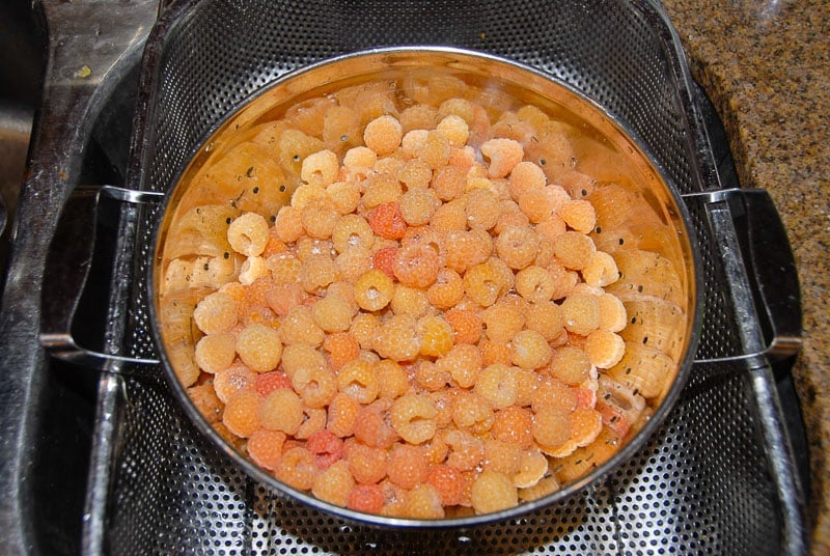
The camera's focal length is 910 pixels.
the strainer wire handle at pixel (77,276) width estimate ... 71 mm
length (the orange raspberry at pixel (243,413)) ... 20 mm
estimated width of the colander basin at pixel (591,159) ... 235 mm
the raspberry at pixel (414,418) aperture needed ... 21 mm
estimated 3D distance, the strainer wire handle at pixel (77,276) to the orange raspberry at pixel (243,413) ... 86 mm
